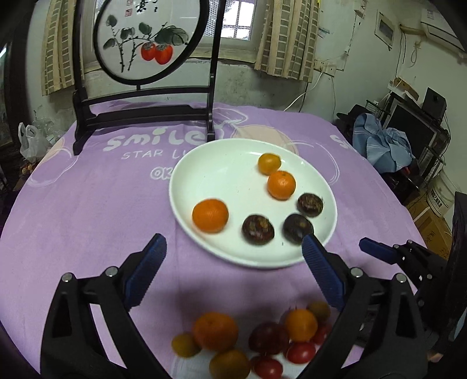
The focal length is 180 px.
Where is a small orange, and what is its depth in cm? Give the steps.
Location: (210, 215)
Opposite edges: (191, 216), (228, 216)
Size in the image = 228 - 191 = 37 px
True size ≈ 4.3 cm
Distance from the camera = focal length * true size / size in the image = 180 * 4.3 / 37 = 20.9 cm
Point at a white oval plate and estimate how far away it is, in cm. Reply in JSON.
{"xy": [221, 169], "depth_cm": 31.1}
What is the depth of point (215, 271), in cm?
18.8
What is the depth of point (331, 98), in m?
1.026
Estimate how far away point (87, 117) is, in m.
0.327
